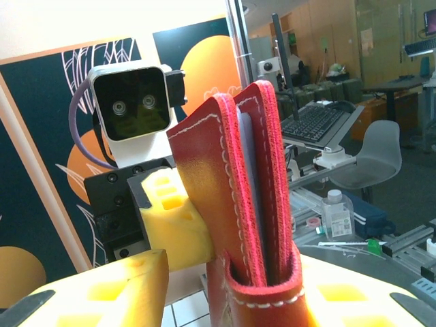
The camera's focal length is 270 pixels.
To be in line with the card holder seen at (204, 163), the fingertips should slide 0.5 centimetres left.
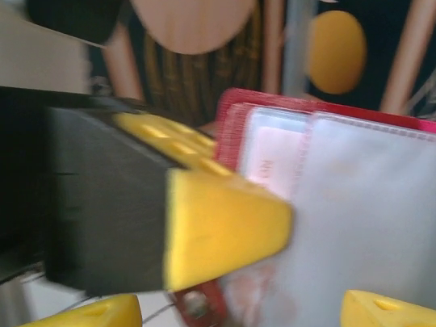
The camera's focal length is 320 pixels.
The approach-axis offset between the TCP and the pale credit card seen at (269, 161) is 2.2 centimetres.
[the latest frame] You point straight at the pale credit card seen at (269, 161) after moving 0.9 centimetres right and 3.8 centimetres up.
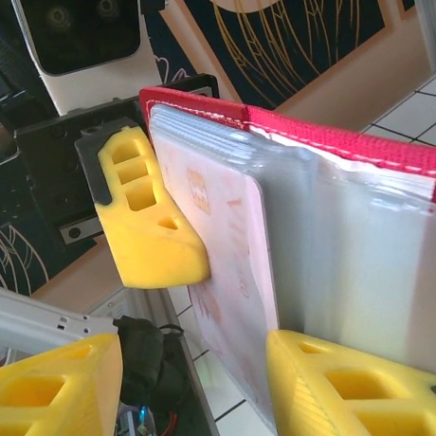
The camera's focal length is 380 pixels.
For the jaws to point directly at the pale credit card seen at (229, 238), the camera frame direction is up.
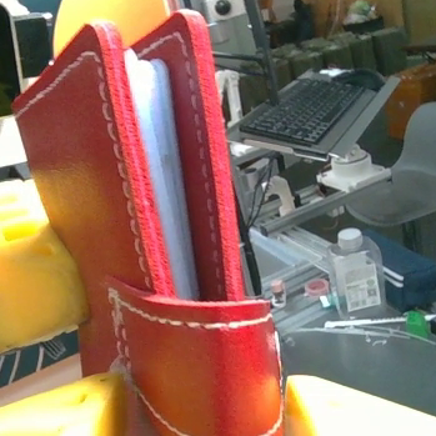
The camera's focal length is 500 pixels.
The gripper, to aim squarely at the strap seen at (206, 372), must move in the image up.
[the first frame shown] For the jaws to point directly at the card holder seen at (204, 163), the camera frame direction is up.
